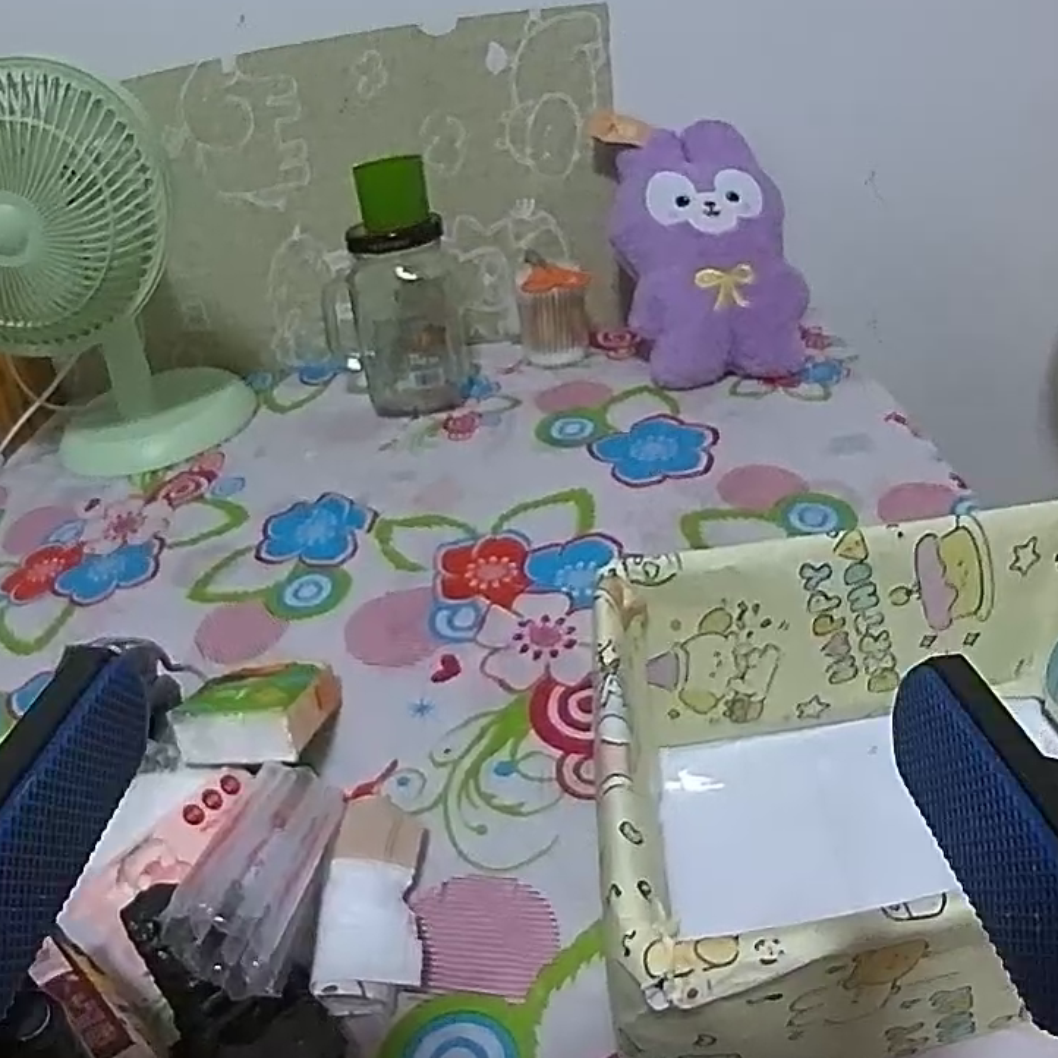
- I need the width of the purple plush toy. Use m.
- approx. 0.119 m
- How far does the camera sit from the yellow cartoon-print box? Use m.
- approx. 0.305 m
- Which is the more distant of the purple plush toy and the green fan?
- the purple plush toy
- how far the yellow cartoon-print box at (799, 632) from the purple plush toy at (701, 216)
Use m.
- approx. 0.420 m
